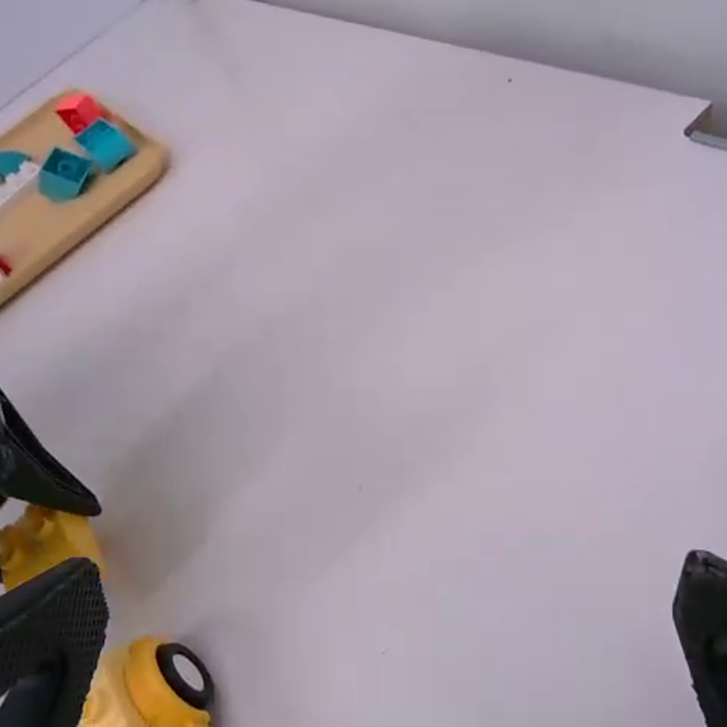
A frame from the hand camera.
the held block @ (49, 547) offset from the fingertips along pointing direction: 12 centimetres
tool tip to the black wheel @ (184, 674) along axis: 8 centimetres
gripper aim correction toward the black wheel @ (184, 674): 8 centimetres left, 12 centimetres down
